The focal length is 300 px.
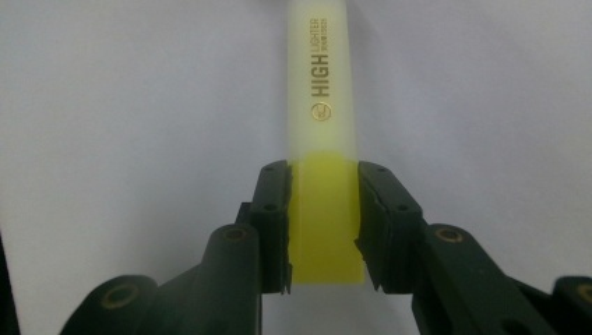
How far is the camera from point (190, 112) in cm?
15.2

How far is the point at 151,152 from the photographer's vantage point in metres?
0.15

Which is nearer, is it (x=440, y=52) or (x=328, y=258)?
(x=328, y=258)

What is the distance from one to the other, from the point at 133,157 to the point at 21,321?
8.7 centimetres

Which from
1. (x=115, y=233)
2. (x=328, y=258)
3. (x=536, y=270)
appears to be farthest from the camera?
(x=115, y=233)

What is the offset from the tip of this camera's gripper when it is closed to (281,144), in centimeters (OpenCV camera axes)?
(-1.5, -1.7, 3.0)

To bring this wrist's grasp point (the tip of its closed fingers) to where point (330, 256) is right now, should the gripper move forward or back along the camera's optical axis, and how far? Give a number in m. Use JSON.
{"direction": "back", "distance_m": 0.030}

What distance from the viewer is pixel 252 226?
70 mm

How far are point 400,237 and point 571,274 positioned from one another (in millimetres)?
100

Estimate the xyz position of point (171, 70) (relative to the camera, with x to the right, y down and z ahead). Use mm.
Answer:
(-65, -51, 159)

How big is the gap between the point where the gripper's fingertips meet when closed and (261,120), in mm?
51

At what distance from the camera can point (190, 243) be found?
13.7 cm

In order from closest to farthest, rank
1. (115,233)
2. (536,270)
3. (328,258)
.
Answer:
(328,258) → (536,270) → (115,233)

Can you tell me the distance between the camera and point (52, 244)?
5.64 inches

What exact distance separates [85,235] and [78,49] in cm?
10.4

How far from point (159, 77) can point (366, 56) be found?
0.350 ft

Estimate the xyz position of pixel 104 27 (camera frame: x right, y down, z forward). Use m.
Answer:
(-0.108, -0.079, 0.170)

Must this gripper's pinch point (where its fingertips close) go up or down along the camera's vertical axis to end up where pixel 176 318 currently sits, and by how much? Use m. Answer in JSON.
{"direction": "down", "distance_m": 0.019}

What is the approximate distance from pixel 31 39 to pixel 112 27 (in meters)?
0.05

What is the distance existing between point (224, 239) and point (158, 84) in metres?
0.12

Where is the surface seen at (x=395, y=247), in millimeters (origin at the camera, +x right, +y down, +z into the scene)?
(23, 19, 70)

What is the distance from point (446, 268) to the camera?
2.24 inches

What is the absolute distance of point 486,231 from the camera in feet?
0.41

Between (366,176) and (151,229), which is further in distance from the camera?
(151,229)

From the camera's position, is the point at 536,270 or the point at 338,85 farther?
the point at 536,270

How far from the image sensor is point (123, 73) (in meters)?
0.16

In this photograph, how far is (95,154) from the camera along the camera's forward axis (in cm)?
15.2
